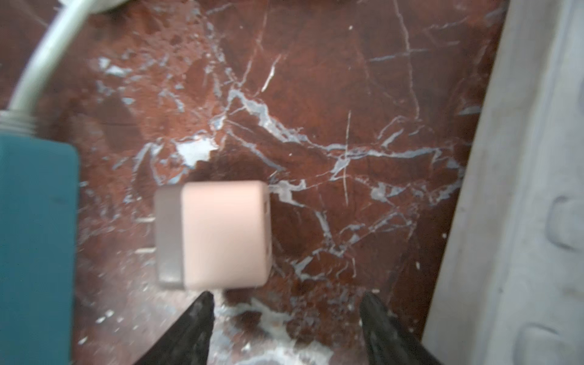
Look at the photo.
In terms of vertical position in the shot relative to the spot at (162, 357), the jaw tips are further up.
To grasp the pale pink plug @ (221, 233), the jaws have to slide left.
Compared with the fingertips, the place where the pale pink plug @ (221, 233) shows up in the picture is higher.
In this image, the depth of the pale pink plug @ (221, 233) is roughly 8.0 cm.
